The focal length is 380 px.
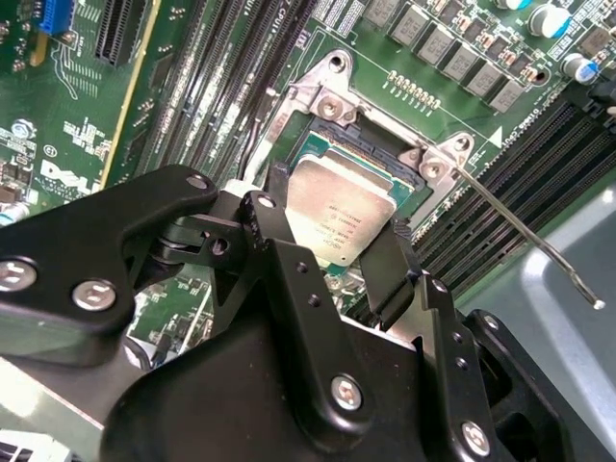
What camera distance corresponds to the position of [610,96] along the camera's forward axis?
113mm

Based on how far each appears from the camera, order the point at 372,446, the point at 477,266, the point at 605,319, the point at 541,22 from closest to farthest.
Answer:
the point at 372,446, the point at 541,22, the point at 605,319, the point at 477,266

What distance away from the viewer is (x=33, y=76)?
5.36 inches

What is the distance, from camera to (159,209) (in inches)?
3.48

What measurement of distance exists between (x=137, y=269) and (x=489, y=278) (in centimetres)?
15.7

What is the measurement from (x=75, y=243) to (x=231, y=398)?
4.0cm

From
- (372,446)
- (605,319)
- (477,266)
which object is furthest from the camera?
(477,266)

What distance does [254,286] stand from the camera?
0.09 meters

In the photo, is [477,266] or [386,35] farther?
[477,266]

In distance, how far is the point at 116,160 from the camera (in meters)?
0.12

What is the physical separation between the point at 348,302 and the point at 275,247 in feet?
0.38

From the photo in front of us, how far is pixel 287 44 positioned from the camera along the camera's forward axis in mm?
126

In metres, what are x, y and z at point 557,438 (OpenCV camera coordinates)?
(0.056, 0.047, 0.084)

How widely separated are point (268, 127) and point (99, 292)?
96mm

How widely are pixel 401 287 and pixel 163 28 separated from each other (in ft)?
0.35

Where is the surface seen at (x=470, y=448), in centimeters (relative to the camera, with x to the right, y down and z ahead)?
(2.9, 3.8, 6.6)

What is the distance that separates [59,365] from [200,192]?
2.15 inches

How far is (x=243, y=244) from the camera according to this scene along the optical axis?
0.355 ft

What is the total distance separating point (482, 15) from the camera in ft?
0.39

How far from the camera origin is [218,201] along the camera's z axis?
0.374 feet

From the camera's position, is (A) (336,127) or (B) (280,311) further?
(A) (336,127)

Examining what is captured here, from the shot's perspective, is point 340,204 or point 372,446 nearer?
point 372,446

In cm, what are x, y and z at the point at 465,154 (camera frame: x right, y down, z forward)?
(6.1, -2.9, 14.5)
